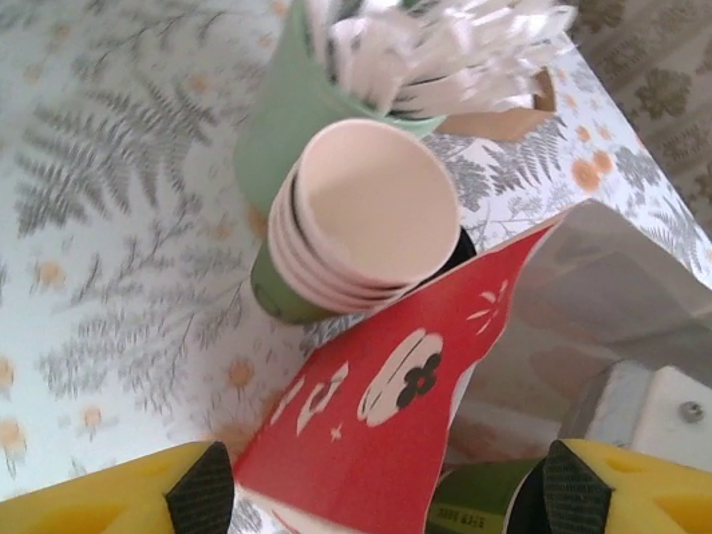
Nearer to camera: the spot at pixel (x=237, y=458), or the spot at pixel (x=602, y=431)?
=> the spot at pixel (x=602, y=431)
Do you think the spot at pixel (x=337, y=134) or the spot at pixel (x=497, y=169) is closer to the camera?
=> the spot at pixel (x=337, y=134)
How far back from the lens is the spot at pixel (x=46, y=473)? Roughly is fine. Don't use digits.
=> thirty centimetres
